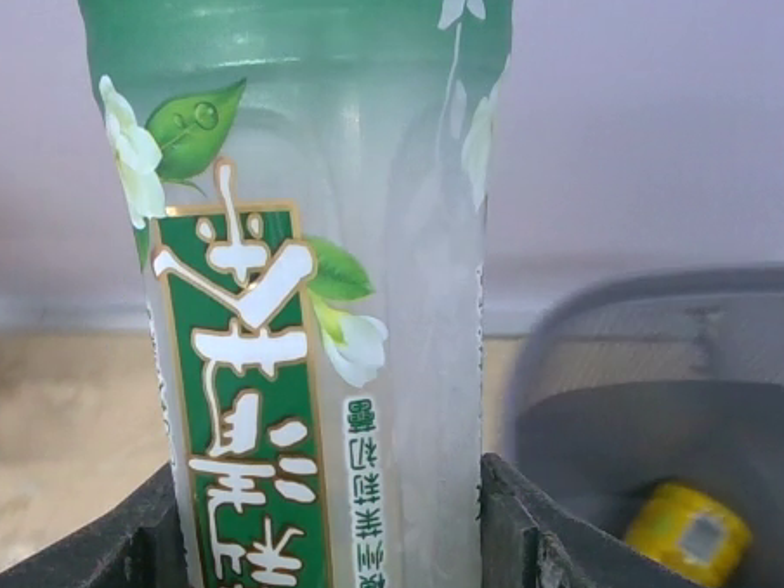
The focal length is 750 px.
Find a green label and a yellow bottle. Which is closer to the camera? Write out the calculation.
Green label: pixel (254, 431), depth ≈ 10.0 cm
Yellow bottle: pixel (687, 531), depth ≈ 49.9 cm
Comparison: 10.0 < 49.9
Closer: green label
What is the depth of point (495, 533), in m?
0.117
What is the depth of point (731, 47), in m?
0.411
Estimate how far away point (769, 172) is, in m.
0.503
